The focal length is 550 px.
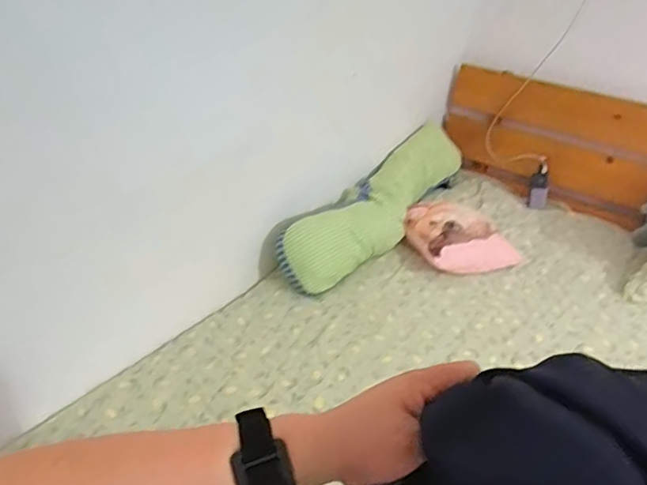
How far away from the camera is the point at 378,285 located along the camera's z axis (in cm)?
137.3

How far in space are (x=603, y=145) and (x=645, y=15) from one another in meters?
0.370

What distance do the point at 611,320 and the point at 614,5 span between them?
86.3 cm

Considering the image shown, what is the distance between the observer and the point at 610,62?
1600 millimetres

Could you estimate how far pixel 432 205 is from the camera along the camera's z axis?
1572 mm

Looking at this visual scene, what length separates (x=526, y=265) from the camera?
4.941ft

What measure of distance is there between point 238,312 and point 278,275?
0.531 feet

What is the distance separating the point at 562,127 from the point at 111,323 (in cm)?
144.5

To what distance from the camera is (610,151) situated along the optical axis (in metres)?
1.671

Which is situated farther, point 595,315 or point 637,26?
point 637,26

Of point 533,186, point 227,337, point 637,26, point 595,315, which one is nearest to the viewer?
point 227,337

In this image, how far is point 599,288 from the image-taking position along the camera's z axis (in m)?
1.421

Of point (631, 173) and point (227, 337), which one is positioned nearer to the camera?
point (227, 337)

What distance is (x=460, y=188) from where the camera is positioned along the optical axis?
187.4 cm

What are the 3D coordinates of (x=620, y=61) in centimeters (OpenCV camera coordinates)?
(86.8, -53.1, 160.0)

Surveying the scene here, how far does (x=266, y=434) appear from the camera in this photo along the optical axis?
0.362 metres

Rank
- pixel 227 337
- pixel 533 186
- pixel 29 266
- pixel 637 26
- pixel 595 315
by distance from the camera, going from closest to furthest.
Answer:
pixel 29 266, pixel 227 337, pixel 595 315, pixel 637 26, pixel 533 186

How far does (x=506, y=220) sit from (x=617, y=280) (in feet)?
1.220

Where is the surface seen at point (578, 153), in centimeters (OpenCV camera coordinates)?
(80.2, -28.0, 172.1)

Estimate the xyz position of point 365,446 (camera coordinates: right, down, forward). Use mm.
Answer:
(27, 132, 354)

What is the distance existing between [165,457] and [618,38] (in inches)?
66.59

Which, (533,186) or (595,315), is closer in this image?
(595,315)

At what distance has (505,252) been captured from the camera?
1.498m
